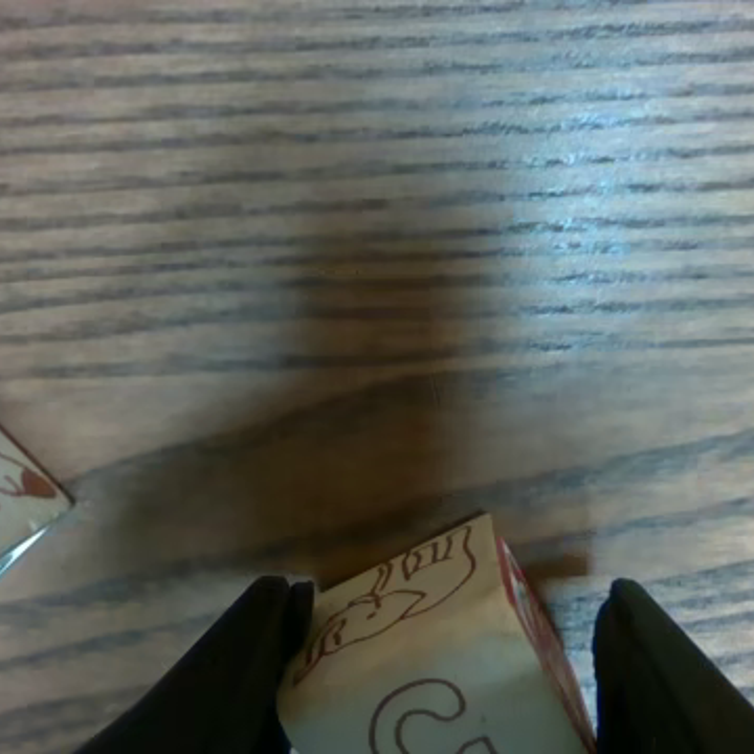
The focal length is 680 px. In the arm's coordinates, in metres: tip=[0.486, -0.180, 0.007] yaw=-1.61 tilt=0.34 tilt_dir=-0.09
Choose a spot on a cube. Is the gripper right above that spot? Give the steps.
Cube: at (432, 673)
Spot straight below the gripper: (424, 619)
Gap right in the image ≈ 0.000 m
Gap up in the image ≈ 0.002 m
Image right, in the arm's axes = (cos(yaw), sin(yaw)) = (cos(-1.61), sin(-1.61)) = (-0.039, -0.999)
Image up, in the arm's axes = (-sin(yaw), cos(yaw)) = (0.999, -0.039)
Move = gap right × image right + gap up × image up = 0.000 × (-0.039, -0.999) + 0.002 × (0.999, -0.039) = (0.002, 0.000) m
New position = tip + move = (0.486, -0.180) + (0.002, 0.000) = (0.488, -0.180) m
Distance to move = √(0.002² + 0.000²) = 0.002 m
Lined up (within 0.02 m)? 0.002 < 0.02, so yes
